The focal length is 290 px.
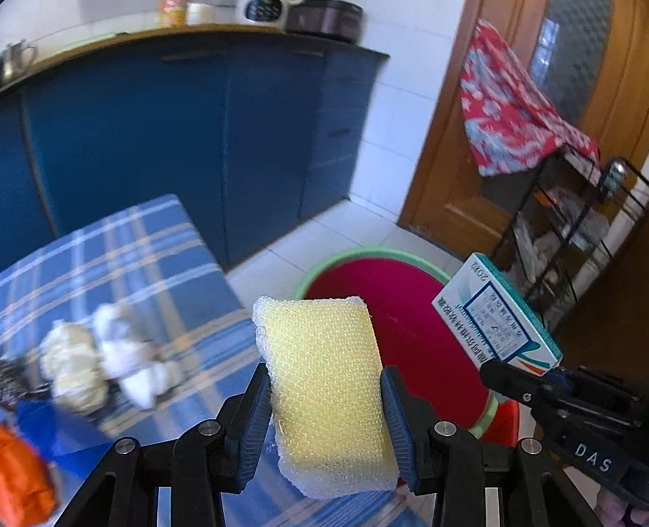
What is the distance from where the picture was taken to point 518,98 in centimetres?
76.6

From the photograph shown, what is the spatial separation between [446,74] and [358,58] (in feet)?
1.134

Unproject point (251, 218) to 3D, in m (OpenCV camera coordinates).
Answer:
(-0.245, -0.156, 0.969)

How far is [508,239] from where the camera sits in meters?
1.070

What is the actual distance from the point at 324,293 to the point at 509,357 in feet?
0.712

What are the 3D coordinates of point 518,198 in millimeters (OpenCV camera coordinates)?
(791, -291, 1001)

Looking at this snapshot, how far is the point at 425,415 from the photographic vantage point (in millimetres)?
80

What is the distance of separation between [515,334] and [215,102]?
73.4 centimetres

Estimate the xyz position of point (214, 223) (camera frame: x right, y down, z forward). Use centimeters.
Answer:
(-32.6, -12.3, 83.0)

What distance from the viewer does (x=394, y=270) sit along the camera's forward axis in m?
0.369

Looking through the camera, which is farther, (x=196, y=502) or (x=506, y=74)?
(x=506, y=74)

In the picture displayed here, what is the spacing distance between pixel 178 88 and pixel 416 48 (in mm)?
952

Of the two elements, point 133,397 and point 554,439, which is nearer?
point 554,439

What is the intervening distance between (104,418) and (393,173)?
1.366 metres

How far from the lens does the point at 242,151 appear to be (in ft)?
2.540

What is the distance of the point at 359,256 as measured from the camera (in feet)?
1.144

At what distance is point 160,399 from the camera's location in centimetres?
17.0

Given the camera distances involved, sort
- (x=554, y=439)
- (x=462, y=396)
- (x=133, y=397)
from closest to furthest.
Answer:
1. (x=554, y=439)
2. (x=133, y=397)
3. (x=462, y=396)

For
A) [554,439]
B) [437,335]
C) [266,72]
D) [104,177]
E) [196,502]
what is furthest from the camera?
[266,72]

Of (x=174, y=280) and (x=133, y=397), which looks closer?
(x=133, y=397)

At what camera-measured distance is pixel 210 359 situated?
203 millimetres

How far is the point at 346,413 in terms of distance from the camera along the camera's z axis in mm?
101

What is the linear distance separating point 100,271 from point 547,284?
1.159 meters
